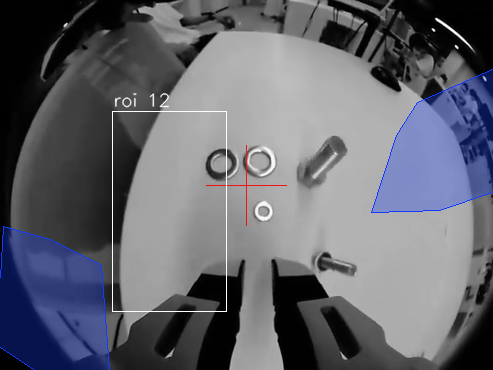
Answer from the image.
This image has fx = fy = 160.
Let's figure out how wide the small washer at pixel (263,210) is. about 0.019 m
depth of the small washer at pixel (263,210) about 0.159 m
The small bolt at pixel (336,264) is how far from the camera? about 0.107 m
